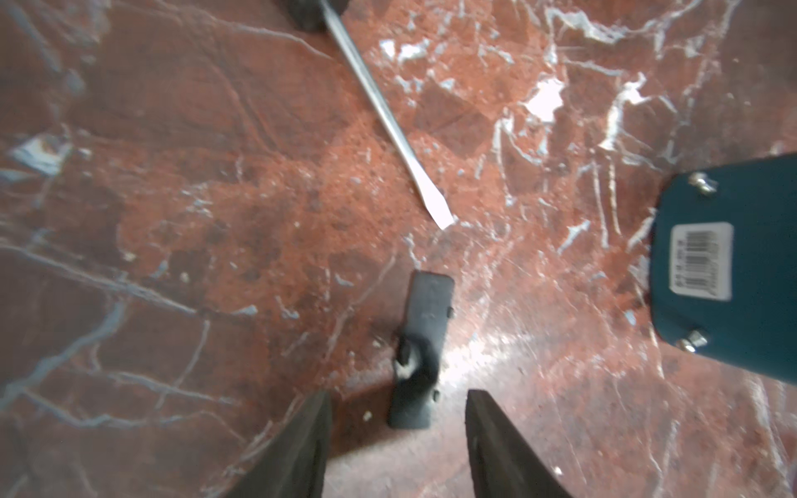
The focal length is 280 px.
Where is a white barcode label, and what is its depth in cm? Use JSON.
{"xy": [701, 244], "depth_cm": 12.2}
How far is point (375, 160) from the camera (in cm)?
10.3
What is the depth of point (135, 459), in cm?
8.6
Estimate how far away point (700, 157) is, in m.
0.15
